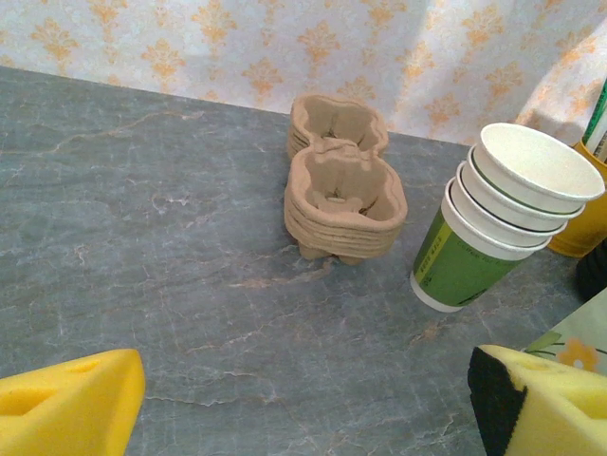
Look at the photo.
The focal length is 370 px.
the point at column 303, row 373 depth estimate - 29.0cm
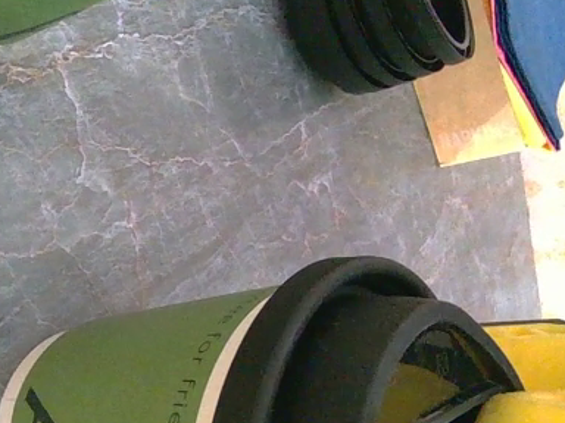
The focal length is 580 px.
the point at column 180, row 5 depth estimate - 24.5cm
